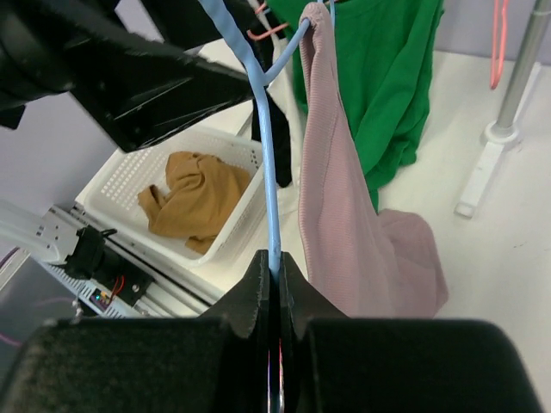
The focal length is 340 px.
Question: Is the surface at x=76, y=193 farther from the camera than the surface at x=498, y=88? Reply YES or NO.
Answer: YES.

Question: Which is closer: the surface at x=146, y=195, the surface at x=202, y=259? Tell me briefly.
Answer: Closer: the surface at x=202, y=259

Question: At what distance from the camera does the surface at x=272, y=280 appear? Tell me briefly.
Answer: The camera is 0.105 m from the surface at x=272, y=280.

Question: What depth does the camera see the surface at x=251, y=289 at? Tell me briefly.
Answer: The camera is 0.095 m from the surface at x=251, y=289.

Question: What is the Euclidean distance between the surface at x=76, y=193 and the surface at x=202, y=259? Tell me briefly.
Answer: Around 0.568 m, point to point.

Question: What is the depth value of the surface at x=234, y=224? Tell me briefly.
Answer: About 0.575 m from the camera.

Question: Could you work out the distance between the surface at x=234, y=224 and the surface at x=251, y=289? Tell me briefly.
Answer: Looks like 0.485 m.

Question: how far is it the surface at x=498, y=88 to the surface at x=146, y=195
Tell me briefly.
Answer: About 0.778 m apart.

